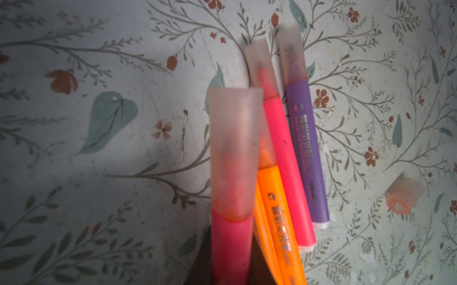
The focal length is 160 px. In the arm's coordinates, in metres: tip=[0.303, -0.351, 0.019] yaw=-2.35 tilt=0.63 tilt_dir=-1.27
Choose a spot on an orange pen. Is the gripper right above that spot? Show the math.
Orange pen: pixel (279, 222)
Spot straight below the gripper: (224, 230)
Error right in the picture ≈ 0.029 m
Error up in the picture ≈ 0.006 m
Picture right, in the arm's axes = (cos(yaw), sin(yaw)) = (cos(-2.35), sin(-2.35)) = (-0.703, -0.711)
Picture up, in the arm's axes = (-sin(yaw), cos(yaw)) = (0.711, -0.703)
Move = error right × picture right + error up × picture up = 0.029 × (-0.703, -0.711) + 0.006 × (0.711, -0.703) = (-0.016, -0.025) m
Goal = tip + move = (0.303, -0.351) + (-0.016, -0.025) = (0.287, -0.376) m
Distance to move = √((-0.016)² + (-0.025)²) = 0.030 m
Lined up (within 0.02 m)? 0.030 ≥ 0.02, so no
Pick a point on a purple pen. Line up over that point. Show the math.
Purple pen: pixel (307, 157)
Spot straight below the gripper: (224, 230)
Error right in the picture ≈ 0.055 m
Error up in the picture ≈ 0.041 m
Picture right, in the arm's axes = (cos(yaw), sin(yaw)) = (cos(-2.35), sin(-2.35)) = (-0.703, -0.711)
Picture up, in the arm's axes = (-sin(yaw), cos(yaw)) = (0.711, -0.703)
Move = error right × picture right + error up × picture up = 0.055 × (-0.703, -0.711) + 0.041 × (0.711, -0.703) = (-0.010, -0.068) m
Goal = tip + move = (0.303, -0.351) + (-0.010, -0.068) = (0.293, -0.419) m
Distance to move = √((-0.010)² + (-0.068)²) = 0.069 m
Lined up to begin with (within 0.02 m)? 0.069 ≥ 0.02, so no
